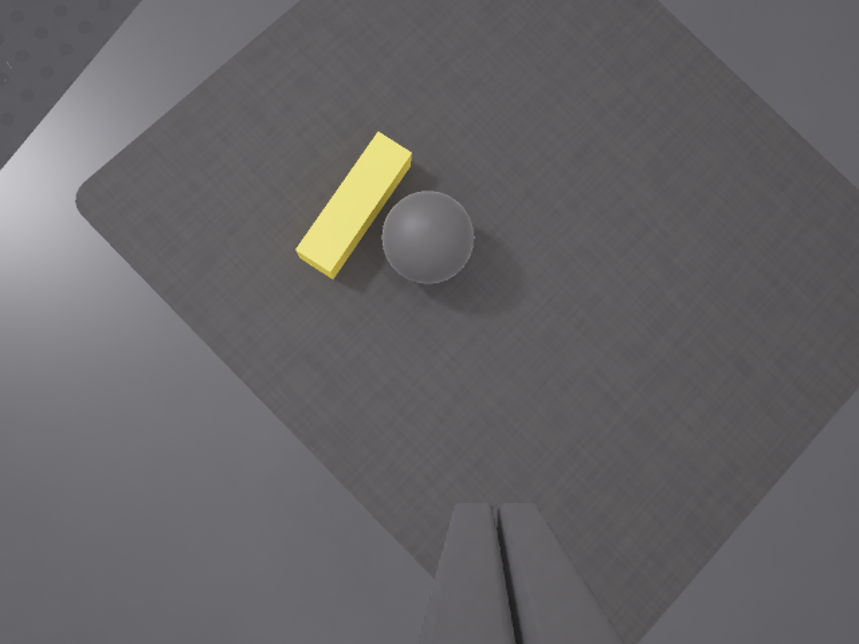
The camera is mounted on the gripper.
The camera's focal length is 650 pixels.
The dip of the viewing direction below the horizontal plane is 81 degrees.
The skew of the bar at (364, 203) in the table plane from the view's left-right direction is 57 degrees.
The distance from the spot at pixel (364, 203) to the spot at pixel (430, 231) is 5 cm.
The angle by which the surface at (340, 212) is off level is 0 degrees.
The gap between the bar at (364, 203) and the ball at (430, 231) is 1 cm.
